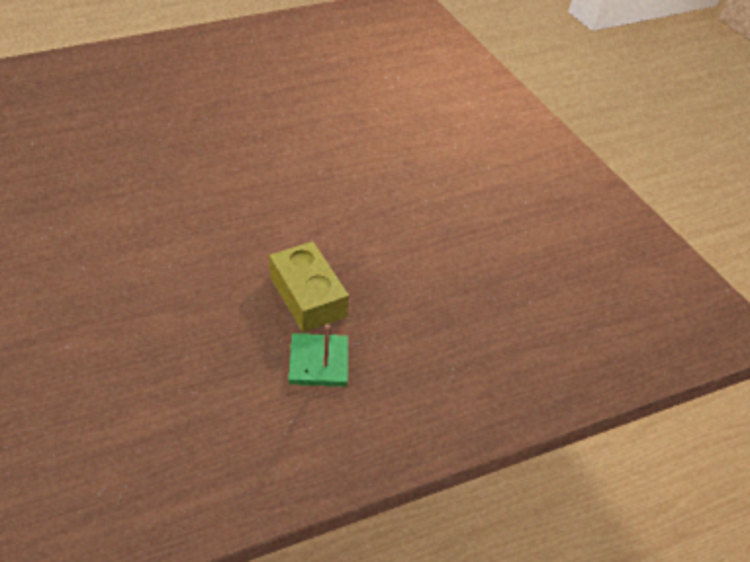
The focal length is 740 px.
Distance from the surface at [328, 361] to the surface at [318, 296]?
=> about 83 mm
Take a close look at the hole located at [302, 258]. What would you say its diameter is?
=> about 30 mm
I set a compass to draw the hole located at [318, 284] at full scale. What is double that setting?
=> about 30 mm
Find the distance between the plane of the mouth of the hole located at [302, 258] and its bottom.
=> about 6 mm
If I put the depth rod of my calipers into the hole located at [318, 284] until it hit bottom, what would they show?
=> about 3 mm
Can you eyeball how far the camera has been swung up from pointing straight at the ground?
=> about 43 degrees
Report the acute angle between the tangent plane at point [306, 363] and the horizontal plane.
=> about 0 degrees
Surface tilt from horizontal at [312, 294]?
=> about 6 degrees
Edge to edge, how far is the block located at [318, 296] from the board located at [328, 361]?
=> about 10 mm
